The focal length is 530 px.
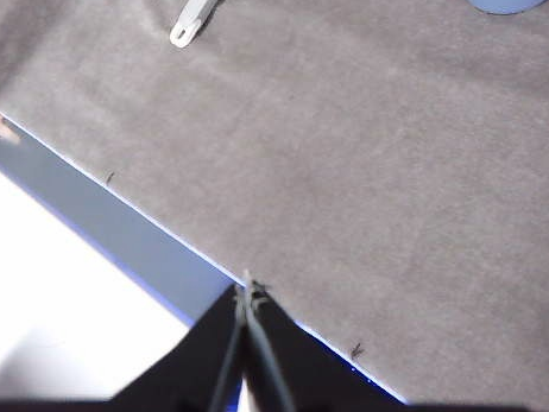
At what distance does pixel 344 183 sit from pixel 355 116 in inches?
1.72

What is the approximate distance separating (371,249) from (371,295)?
2.6 centimetres

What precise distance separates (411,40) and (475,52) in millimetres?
39

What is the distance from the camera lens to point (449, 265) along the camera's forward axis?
29.3cm

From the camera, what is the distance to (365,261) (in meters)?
0.310

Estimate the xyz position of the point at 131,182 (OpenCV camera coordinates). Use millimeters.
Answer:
(-105, -17, 388)

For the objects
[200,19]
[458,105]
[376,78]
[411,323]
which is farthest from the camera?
[200,19]

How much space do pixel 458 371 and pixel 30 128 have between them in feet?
1.219

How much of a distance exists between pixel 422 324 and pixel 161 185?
198 mm

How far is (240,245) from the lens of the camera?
1.123 feet

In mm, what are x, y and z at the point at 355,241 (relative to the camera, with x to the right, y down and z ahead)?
(47, 21, 315)

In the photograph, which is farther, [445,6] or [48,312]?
[48,312]

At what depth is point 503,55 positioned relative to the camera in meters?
0.312

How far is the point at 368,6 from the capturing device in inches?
13.96

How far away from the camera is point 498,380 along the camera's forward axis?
0.886ft

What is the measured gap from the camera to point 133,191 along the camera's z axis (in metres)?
0.386

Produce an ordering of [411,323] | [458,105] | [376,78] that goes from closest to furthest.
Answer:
1. [411,323]
2. [458,105]
3. [376,78]

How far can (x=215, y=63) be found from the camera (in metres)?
0.390

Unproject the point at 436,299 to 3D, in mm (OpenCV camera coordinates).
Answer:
(85, 50, 290)

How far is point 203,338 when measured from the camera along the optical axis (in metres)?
0.099

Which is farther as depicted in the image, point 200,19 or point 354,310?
point 200,19

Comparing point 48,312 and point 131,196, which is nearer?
point 131,196

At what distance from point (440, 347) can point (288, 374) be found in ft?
0.712
